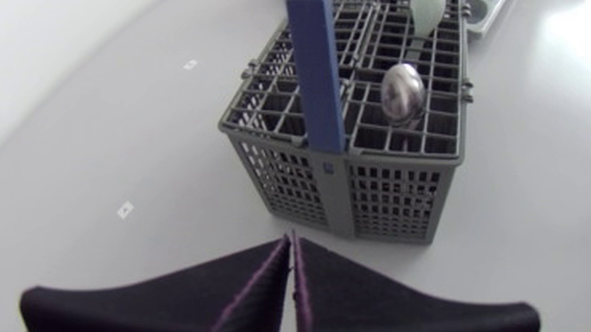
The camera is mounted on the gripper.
(1) Please tell me the depth of the surface at (317, 221) as seen from the camera. In millimetres, please. Just the number.
Solution: 286
(2) Okay, how far behind the surface at (288, 205) does the surface at (93, 238) sit, in millimetres? Just the number.
Solution: 61
(3) Which is at a greater distance from the camera, the basket located at (353, 98) or the surface at (440, 168)?
Solution: basket located at (353, 98)
(4) Not the pixel distance, the real one: how far is the basket located at (353, 98) from the surface at (181, 235), in millimetres? Just the number.
Solution: 207
